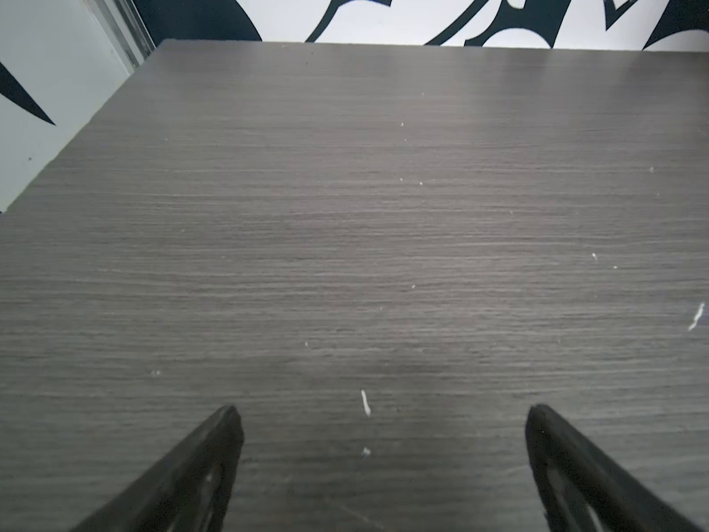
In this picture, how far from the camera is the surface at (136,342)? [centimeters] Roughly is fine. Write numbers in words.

Sixteen centimetres.

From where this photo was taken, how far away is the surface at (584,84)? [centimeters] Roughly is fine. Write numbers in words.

Thirty centimetres.

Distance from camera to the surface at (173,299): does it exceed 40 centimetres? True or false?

False.

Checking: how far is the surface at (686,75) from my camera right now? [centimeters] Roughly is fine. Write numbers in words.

Thirty-one centimetres.

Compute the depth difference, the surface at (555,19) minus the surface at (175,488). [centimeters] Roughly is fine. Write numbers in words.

Twenty-seven centimetres.

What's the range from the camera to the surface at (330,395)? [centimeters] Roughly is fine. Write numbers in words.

Fourteen centimetres.

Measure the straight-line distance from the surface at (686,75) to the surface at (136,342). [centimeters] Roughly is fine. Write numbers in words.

Fifty-seven centimetres.

